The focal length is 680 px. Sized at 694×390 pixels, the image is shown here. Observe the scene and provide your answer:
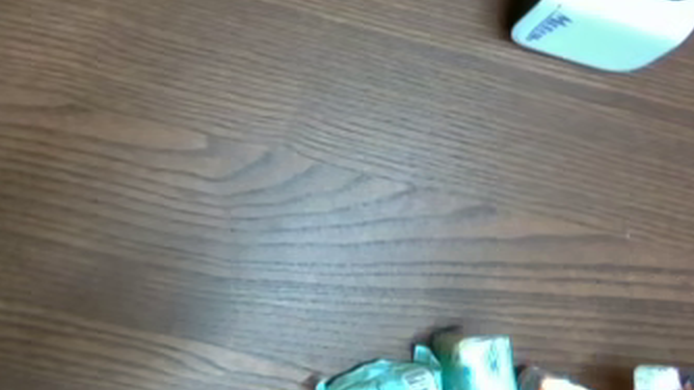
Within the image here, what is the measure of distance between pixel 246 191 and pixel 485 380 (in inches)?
6.80

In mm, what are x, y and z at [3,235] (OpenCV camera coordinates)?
(-199, 23, 365)

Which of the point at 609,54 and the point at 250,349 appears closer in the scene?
the point at 250,349

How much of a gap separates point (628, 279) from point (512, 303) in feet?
0.268

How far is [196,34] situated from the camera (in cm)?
40.5

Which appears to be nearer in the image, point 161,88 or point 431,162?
point 161,88

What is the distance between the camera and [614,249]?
1.532 ft

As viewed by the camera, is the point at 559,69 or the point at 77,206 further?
the point at 559,69

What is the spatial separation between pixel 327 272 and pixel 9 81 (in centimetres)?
22.1

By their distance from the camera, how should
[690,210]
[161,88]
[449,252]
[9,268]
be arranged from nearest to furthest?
[9,268]
[161,88]
[449,252]
[690,210]

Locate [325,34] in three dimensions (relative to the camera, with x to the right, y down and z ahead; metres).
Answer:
(-0.015, -0.099, 0.427)

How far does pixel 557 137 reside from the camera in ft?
1.518

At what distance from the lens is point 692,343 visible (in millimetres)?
477

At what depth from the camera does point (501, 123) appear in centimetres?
45.3

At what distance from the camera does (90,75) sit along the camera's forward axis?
38.6 cm

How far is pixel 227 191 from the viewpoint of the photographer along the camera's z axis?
15.84 inches

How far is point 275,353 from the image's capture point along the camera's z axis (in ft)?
1.319

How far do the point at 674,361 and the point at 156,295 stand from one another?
337 millimetres

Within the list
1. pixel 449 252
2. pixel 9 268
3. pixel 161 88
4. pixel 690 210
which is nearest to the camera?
pixel 9 268

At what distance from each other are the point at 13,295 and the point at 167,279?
0.295 feet

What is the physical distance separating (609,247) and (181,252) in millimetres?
275

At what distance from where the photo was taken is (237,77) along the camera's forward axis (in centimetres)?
41.0

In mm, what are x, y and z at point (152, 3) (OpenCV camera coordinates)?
(-118, -116, 400)
